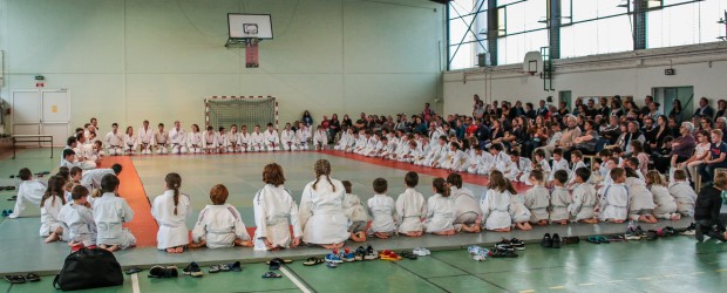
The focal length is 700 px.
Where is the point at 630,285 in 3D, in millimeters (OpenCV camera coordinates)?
(2631, 1371, 6875)

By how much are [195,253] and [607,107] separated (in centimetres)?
1476

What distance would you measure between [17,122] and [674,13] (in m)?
22.9

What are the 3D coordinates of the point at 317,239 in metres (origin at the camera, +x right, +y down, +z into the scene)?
(-0.57, 1.14, 8.54)

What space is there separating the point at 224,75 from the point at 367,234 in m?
20.5

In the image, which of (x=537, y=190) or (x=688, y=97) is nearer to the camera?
(x=537, y=190)

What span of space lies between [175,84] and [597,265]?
22903mm

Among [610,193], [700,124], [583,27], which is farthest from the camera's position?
[583,27]

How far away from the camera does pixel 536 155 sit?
46.8 feet

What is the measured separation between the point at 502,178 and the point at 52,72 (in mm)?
22011

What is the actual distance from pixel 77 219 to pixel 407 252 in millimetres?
3969

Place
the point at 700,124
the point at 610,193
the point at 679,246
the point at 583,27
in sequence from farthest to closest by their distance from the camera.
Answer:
the point at 583,27 > the point at 700,124 > the point at 610,193 > the point at 679,246

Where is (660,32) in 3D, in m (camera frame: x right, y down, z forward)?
(8.28, -3.18, 19.41)

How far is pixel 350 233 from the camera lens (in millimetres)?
8859

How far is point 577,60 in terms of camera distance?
72.8ft

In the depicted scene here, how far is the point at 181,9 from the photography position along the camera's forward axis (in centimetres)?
2794

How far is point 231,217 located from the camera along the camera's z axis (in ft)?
27.9

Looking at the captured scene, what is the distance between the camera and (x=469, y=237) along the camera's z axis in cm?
916

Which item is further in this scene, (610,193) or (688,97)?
(688,97)

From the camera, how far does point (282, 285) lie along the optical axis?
22.9 feet

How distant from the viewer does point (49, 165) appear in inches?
761

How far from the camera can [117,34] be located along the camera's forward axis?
27.2 metres

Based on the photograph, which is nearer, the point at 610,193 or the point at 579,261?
the point at 579,261
